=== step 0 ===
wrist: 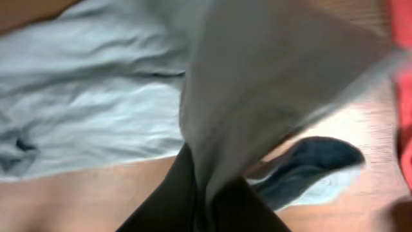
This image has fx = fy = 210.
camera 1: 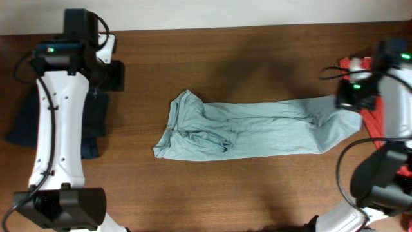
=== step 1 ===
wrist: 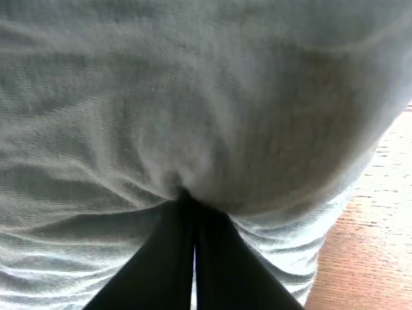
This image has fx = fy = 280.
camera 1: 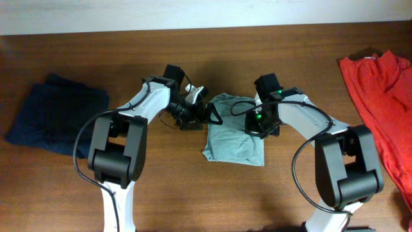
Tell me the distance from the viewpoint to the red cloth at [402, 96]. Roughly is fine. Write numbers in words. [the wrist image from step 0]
twenty centimetres
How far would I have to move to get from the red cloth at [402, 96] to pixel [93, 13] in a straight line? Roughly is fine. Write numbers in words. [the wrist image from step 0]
thirty-one centimetres
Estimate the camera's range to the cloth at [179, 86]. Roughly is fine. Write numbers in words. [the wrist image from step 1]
nine centimetres
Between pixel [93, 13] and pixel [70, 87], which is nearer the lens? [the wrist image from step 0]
pixel [93, 13]
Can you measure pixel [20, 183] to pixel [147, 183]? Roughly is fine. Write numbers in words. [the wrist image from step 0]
twenty-three centimetres
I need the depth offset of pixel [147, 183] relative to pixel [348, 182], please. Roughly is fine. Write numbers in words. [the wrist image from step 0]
five centimetres
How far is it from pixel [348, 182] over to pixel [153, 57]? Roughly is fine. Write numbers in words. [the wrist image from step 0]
twenty-eight centimetres
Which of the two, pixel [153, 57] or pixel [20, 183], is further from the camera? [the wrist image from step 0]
pixel [20, 183]
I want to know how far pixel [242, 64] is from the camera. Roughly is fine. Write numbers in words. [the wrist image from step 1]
eight centimetres
